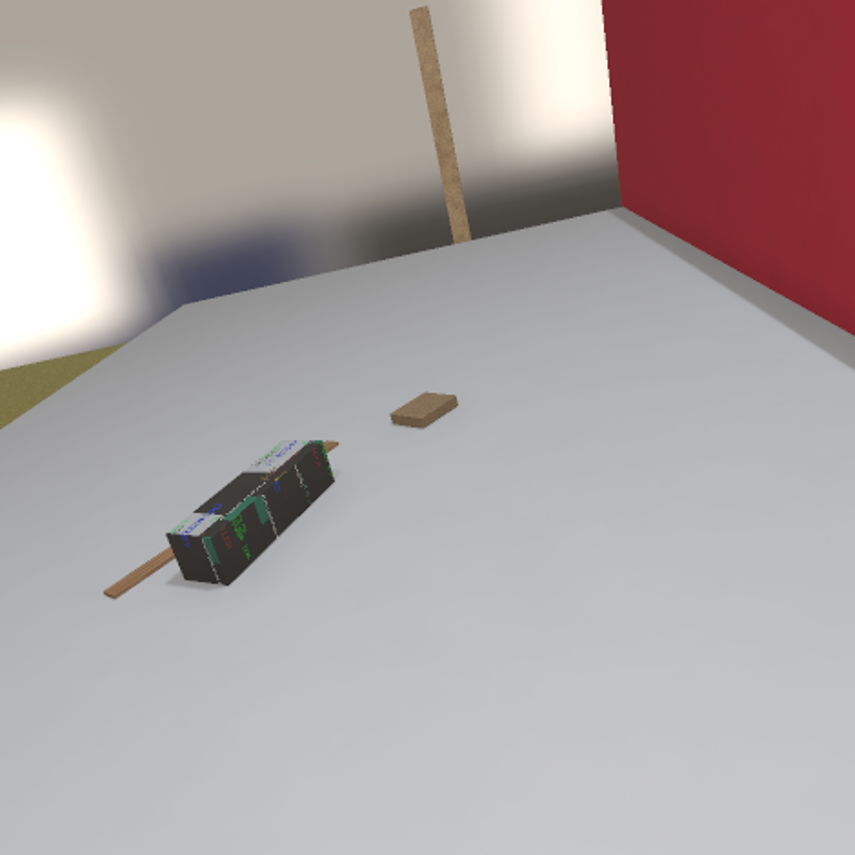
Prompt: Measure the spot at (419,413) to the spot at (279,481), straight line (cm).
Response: 19

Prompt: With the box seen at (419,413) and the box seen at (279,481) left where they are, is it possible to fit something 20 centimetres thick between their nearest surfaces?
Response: No

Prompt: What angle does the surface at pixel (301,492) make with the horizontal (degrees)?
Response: 90

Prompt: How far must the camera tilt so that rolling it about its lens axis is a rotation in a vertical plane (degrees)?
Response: 23

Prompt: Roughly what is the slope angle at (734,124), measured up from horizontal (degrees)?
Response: 90

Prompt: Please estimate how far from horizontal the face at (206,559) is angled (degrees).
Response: 90

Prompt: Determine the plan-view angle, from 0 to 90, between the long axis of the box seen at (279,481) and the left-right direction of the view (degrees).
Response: 66

